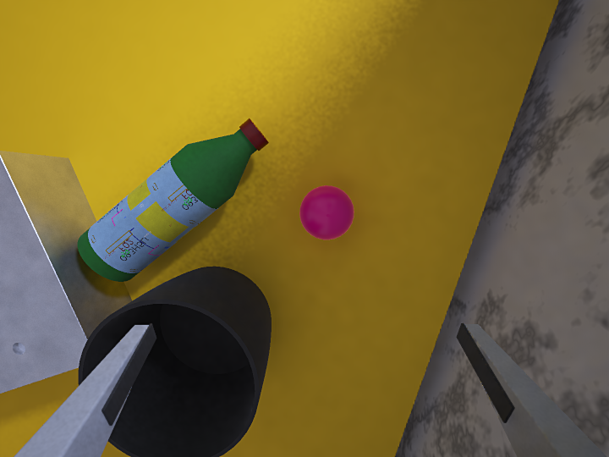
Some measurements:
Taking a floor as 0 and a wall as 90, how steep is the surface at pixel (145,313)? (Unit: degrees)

86

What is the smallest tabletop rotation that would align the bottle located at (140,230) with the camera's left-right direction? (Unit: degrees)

38

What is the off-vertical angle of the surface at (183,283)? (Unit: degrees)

2

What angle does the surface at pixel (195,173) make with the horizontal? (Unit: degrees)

1

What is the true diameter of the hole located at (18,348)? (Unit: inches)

0.5

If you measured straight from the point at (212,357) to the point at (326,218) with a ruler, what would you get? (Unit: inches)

8.8

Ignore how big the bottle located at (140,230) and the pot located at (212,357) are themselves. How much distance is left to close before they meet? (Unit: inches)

1.0

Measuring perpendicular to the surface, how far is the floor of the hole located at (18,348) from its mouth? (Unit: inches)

0.2

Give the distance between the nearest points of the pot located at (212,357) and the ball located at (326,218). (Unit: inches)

3.4

